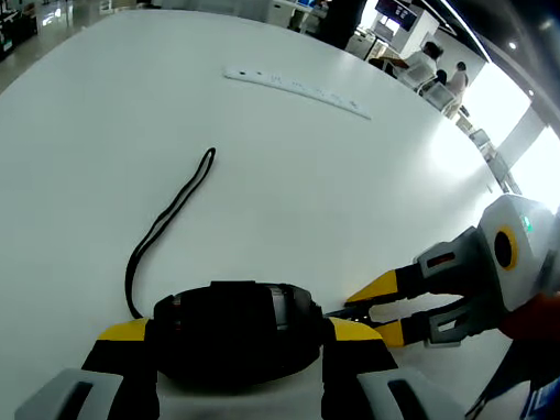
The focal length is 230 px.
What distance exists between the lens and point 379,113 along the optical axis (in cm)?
43.5

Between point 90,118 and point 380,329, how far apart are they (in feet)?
1.217

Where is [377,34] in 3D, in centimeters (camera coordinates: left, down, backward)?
(-181.4, -297.6, -291.2)

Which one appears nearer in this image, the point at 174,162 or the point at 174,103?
the point at 174,162

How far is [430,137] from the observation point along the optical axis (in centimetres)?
50.9

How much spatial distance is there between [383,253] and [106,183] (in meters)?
0.289

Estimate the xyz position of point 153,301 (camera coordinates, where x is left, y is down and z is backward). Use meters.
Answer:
(0.088, 0.067, -0.139)

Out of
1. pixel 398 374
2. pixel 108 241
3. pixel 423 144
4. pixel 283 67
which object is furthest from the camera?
pixel 423 144

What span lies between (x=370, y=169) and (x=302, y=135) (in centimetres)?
10.6

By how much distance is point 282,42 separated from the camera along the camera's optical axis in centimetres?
50.9

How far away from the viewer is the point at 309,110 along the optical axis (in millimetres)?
334

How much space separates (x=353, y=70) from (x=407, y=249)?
1.776 feet

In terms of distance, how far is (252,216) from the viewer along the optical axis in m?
0.204

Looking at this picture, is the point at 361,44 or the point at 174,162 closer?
the point at 174,162

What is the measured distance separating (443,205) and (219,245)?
39.2cm

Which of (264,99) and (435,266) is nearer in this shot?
(435,266)

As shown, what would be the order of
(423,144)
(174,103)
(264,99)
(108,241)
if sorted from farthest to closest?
(423,144)
(264,99)
(174,103)
(108,241)

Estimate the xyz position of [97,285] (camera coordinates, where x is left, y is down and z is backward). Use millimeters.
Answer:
(132, 57, -126)

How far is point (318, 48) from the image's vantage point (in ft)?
1.907

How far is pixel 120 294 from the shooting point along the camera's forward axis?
5.17 inches

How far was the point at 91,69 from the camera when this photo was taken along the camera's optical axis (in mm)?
240

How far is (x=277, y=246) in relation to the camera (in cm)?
19.7

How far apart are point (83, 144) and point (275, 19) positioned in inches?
119.17
